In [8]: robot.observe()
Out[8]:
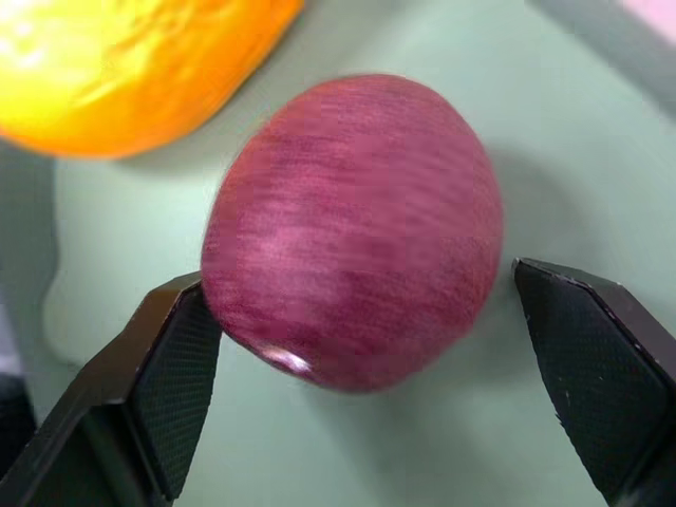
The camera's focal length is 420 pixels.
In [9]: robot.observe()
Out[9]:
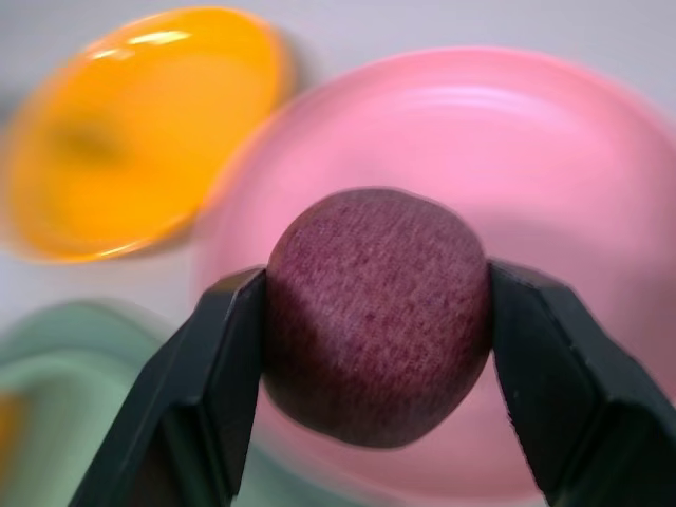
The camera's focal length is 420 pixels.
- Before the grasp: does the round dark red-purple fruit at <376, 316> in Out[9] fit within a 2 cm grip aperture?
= No
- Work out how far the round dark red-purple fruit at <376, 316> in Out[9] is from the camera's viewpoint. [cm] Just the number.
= 8.2
